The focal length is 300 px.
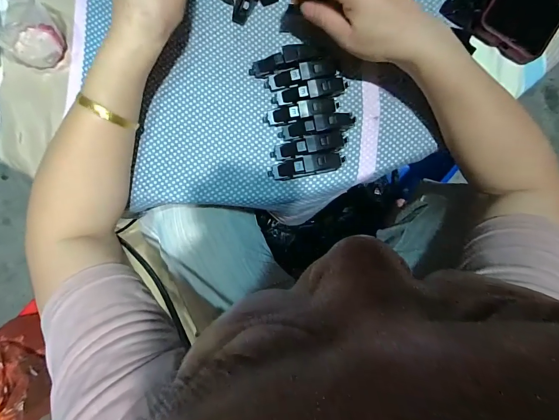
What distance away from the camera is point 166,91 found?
1.082 ft

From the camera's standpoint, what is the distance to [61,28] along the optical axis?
32.9 cm

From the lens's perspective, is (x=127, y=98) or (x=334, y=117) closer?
(x=127, y=98)

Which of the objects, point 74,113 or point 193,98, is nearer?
point 74,113

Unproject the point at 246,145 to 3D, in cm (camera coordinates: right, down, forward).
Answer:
(-3.6, -7.0, 32.9)

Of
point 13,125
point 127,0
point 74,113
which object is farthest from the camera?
point 13,125

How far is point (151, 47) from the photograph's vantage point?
261mm

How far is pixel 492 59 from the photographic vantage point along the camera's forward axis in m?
0.333

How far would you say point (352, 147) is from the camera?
1.075 feet

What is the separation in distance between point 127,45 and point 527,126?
375mm

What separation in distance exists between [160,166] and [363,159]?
8.68 inches

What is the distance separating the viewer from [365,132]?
1.083ft

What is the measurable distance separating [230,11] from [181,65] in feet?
0.265

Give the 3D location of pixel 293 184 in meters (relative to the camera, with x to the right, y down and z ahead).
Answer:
(0.015, -0.027, 0.327)

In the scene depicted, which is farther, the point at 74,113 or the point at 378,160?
the point at 378,160

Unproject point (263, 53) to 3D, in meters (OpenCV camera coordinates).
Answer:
(-0.018, -0.173, 0.335)

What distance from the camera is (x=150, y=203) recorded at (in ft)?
1.082

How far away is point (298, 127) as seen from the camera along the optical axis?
31.8 cm

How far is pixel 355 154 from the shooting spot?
32.8 centimetres

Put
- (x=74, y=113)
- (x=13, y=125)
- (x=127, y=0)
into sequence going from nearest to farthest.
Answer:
(x=127, y=0)
(x=74, y=113)
(x=13, y=125)

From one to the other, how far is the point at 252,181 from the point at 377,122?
0.152m

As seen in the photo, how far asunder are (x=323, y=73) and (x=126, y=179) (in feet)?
0.758

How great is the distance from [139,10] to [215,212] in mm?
221
